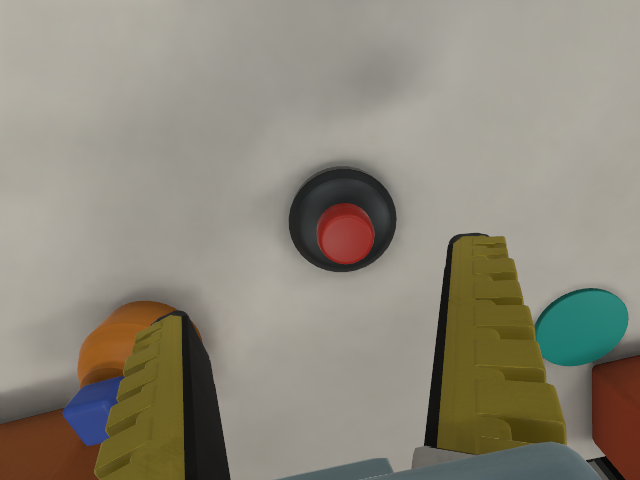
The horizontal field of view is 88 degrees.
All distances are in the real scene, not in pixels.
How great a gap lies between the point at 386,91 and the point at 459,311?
0.807ft

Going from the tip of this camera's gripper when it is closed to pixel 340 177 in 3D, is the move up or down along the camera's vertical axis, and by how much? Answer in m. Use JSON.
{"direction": "up", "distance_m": 0.080}

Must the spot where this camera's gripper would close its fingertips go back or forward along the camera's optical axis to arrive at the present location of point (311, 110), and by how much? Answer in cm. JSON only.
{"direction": "forward", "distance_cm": 15.0}

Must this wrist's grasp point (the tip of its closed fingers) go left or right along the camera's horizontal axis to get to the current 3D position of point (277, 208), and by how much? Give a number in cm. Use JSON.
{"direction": "left", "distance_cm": 4.1}

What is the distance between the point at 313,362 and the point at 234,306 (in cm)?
11.3

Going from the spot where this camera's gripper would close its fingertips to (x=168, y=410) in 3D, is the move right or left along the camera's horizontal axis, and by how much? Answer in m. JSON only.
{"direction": "left", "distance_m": 0.038}

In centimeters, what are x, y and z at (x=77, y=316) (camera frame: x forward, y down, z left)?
(35.8, 8.3, 26.2)

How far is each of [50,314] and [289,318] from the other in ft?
0.84

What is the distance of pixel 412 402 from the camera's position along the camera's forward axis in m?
0.41

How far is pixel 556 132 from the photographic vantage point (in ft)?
0.97

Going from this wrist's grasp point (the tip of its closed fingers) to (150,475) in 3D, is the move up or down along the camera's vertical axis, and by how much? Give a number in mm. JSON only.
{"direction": "down", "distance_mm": 21}

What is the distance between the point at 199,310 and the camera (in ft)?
1.17

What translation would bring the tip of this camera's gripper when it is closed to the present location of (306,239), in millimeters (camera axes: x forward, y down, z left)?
(162, -27, 13)

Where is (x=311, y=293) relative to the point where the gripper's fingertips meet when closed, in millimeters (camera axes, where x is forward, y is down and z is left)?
(214, 30, 9)

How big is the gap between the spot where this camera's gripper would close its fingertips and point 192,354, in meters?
0.05

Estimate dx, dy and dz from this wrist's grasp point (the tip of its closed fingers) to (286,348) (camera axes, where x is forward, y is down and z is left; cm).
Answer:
(23.8, 9.7, 3.8)

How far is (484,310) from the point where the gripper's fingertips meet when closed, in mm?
69

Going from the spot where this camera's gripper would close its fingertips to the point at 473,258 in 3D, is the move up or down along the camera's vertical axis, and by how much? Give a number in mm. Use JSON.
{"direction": "up", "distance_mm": 20}

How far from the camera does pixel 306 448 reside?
1.420ft

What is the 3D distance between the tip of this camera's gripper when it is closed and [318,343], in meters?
0.25
